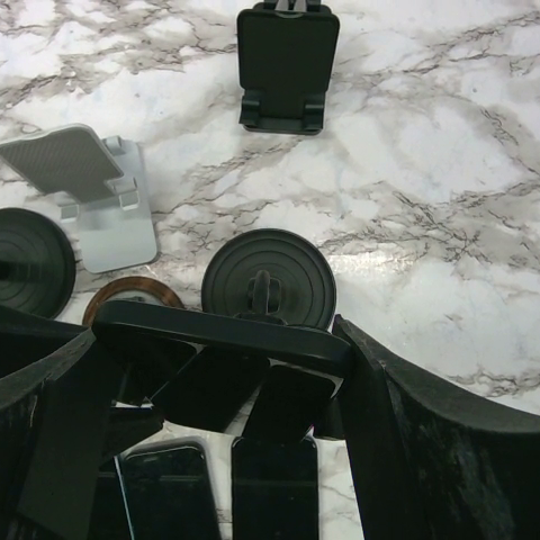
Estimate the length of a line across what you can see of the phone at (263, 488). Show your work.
True size ≈ 7.0 cm
Edges: (232, 488), (317, 488)
Apparent size = 317 − 232 = 85 px
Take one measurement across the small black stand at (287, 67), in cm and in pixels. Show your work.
True size ≈ 6.7 cm
Edges: (240, 67), (331, 67)
Apparent size = 331 − 240 = 91 px
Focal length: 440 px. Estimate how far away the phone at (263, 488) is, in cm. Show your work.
Distance = focal length × true size / apparent size = 440 × 7.0 / 85 = 36.2 cm
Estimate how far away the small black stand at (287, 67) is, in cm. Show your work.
Distance = focal length × true size / apparent size = 440 × 6.7 / 91 = 32.4 cm
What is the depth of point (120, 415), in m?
0.157
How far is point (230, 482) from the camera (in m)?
0.371
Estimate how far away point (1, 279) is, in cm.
37.2
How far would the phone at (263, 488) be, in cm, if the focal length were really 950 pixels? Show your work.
Distance = focal length × true size / apparent size = 950 × 7.0 / 85 = 78.2 cm
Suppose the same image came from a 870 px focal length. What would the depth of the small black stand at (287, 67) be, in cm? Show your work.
Distance = focal length × true size / apparent size = 870 × 6.7 / 91 = 64.1 cm
